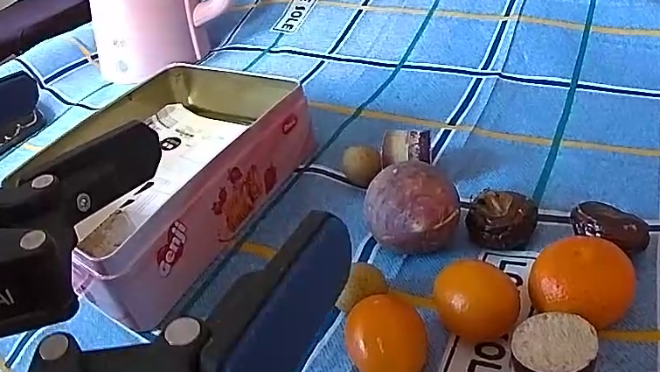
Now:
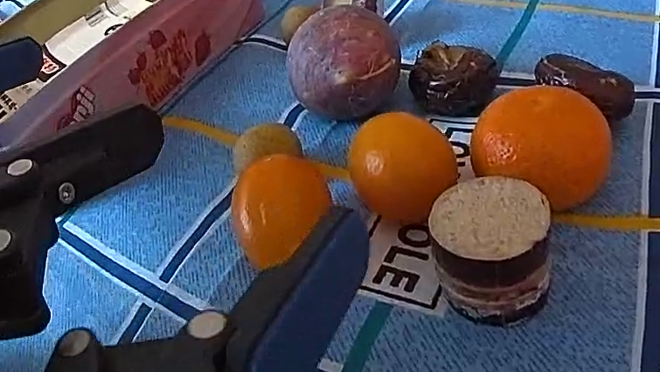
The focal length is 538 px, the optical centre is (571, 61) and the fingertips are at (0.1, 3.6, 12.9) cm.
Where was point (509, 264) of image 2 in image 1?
out of view
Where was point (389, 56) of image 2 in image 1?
[453, 207]
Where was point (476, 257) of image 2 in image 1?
out of view
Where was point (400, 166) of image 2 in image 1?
[478, 303]
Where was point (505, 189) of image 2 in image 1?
[564, 323]
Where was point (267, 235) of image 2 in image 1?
[386, 362]
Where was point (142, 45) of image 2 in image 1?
[222, 181]
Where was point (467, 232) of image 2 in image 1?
[541, 356]
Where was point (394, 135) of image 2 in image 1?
[472, 279]
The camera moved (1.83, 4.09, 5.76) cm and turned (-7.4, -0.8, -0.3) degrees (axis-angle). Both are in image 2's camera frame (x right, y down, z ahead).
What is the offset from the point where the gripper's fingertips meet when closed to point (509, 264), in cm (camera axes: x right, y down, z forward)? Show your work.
Match in image 1: out of view, so can't triangulate
Depth ≈ 12.7 cm
Right of the camera ≈ -1.5 cm
Down from the camera ≈ 5.1 cm
From the fingertips = (right, down, depth) - fingertips = (-1.5, 5.1, 12.7) - (0.1, 3.6, 12.9) = (-1.6, 1.5, -0.2) cm
If I closed now, would that point be between the fingertips? maybe
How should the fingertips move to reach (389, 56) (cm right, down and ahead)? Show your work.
Match in image 1: (453, 207)
Lens distortion: too large to triangulate
Depth ≈ 20.9 cm
Right of the camera ≈ -7.4 cm
Down from the camera ≈ -0.2 cm
From the fingertips = (right, down, depth) - fingertips = (-7.4, -0.2, 20.9) - (0.1, 3.6, 12.9) = (-7.5, -3.8, 8.0) cm
If I closed now, would that point be between the fingertips? no
